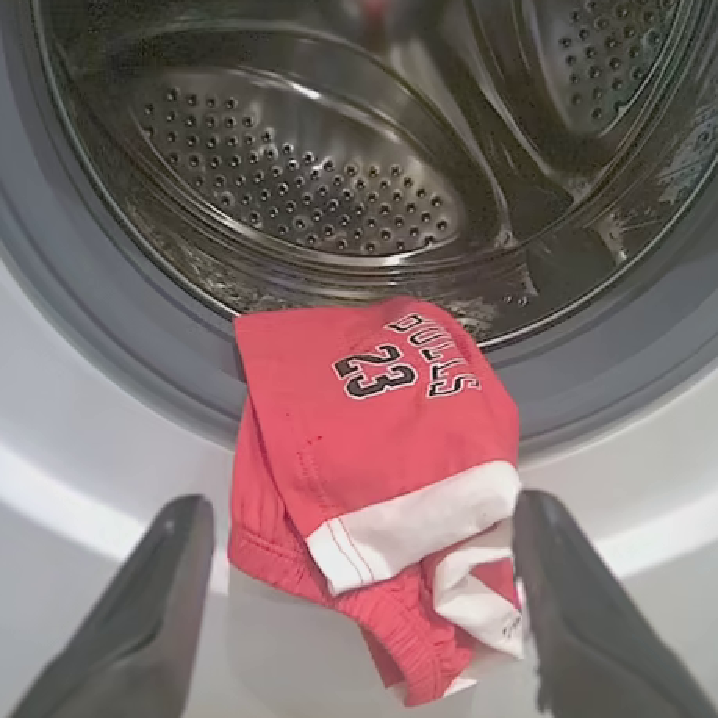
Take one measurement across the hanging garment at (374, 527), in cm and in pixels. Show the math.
True size ≈ 17.3 cm
Edges: (370, 306), (378, 670)
Size in pixels = √((378 - 370)² + (670 - 306)²) = 364 px
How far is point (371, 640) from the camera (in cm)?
33.0
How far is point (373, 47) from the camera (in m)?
0.603
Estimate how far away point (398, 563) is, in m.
0.317
